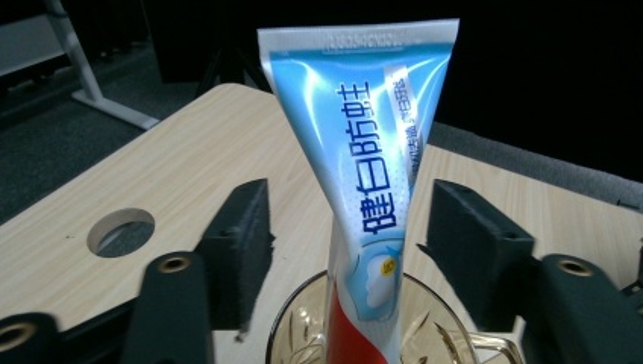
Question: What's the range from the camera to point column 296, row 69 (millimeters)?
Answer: 93

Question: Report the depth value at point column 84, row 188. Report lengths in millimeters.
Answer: 292

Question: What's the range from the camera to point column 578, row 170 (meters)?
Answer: 1.417

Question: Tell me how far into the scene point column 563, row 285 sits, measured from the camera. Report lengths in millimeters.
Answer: 61

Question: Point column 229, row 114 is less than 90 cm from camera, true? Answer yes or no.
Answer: Yes

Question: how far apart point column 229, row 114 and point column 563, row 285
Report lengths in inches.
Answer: 14.8

